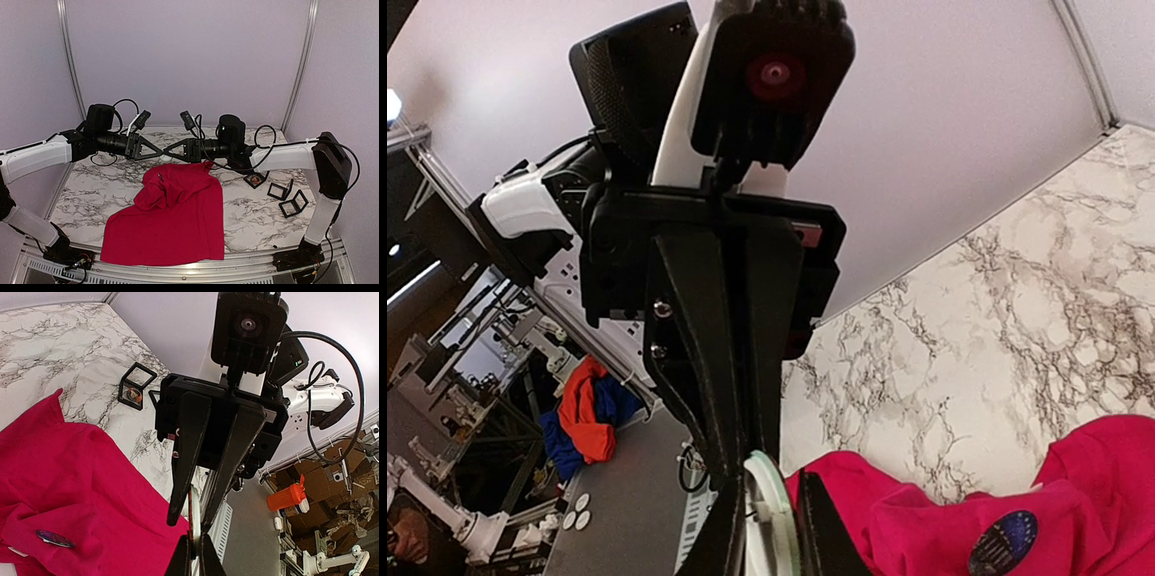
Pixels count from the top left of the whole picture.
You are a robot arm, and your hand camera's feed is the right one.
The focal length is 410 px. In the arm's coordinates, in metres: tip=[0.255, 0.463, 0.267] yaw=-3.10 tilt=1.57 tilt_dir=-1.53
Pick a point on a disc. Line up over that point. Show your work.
Disc: at (776, 516)
Spot straight below the gripper: (765, 494)
Gap right in the image ≈ 0.006 m
Gap up in the image ≈ -0.011 m
Image right, in the arm's axes = (cos(yaw), sin(yaw)) = (cos(-3.10), sin(-3.10)) = (-0.999, -0.042)
Image up, in the arm's axes = (-sin(yaw), cos(yaw)) = (0.042, -0.999)
Move = gap right * image right + gap up * image up = 0.006 * (-0.999, -0.042) + (-0.011) * (0.042, -0.999) = (-0.006, 0.011) m
Goal = tip + move = (0.255, 0.463) + (-0.006, 0.011) = (0.249, 0.474) m
Distance to move = sqrt((-0.006)^2 + 0.011^2) = 0.013 m
Already lined up (within 0.02 m)? 0.013 < 0.02, so yes
